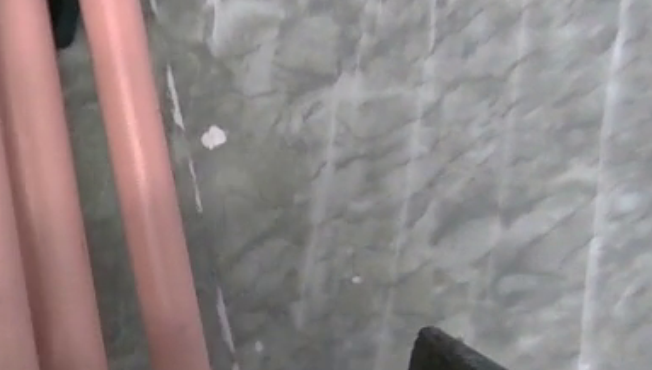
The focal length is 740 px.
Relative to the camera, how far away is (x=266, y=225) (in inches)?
8.39

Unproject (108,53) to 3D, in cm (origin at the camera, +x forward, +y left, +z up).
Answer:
(15.7, 4.7, 2.8)

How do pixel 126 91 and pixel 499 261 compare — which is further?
pixel 499 261

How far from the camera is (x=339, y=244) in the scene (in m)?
0.223

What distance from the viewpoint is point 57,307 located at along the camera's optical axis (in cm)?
14.1

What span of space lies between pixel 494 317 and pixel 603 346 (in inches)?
1.83

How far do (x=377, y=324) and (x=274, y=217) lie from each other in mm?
47

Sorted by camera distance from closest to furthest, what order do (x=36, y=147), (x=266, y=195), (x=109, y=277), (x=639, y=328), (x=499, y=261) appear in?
(x=36, y=147), (x=109, y=277), (x=266, y=195), (x=499, y=261), (x=639, y=328)

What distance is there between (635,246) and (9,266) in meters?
0.221

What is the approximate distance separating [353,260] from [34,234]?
10.7 centimetres

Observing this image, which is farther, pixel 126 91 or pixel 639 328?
pixel 639 328

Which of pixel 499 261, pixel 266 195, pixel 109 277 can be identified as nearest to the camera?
pixel 109 277

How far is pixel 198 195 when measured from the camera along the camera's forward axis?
0.673 ft

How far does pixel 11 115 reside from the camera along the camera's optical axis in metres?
0.143

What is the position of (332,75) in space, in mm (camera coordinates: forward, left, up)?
(227, -1, 32)

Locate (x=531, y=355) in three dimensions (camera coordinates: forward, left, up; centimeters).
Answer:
(25.0, -6.7, -5.7)

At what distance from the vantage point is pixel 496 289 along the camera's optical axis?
0.246m

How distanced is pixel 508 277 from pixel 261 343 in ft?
0.289

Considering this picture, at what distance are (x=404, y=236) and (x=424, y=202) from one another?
13 millimetres

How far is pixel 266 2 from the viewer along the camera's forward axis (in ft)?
0.719

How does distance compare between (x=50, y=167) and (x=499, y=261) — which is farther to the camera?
(x=499, y=261)

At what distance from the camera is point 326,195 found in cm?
22.2

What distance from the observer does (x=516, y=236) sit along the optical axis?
25.1 cm
